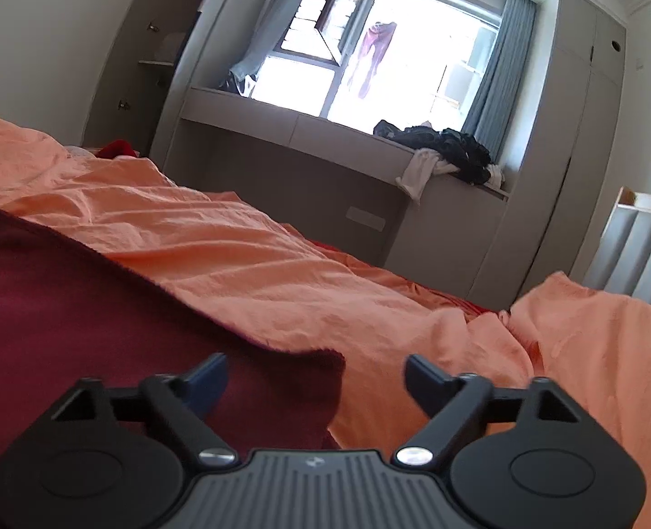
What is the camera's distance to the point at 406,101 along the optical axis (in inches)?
86.58

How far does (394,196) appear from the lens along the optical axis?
2111mm

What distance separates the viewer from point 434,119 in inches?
85.95

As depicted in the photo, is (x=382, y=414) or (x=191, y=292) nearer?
(x=382, y=414)

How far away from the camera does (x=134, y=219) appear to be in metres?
0.43

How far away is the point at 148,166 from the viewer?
0.65 meters

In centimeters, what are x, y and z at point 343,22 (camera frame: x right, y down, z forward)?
(13.8, -173.0, 193.7)

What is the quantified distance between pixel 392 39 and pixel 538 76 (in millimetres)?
1198

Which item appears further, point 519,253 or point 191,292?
point 519,253

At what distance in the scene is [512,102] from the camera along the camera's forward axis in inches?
68.93

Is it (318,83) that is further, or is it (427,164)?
(318,83)

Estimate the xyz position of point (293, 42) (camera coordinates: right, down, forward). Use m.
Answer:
(-0.229, -1.670, 2.110)

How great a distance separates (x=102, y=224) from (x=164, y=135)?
150.9cm

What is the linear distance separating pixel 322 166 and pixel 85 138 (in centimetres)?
156.3

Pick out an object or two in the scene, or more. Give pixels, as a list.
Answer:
- grey padded headboard [639, 257]
- window bench [313, 144]
- dark red cloth [62, 307]

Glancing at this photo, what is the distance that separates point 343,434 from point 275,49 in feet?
8.47

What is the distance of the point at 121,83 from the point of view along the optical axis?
1.62 metres

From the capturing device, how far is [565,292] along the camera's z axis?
1.942 feet
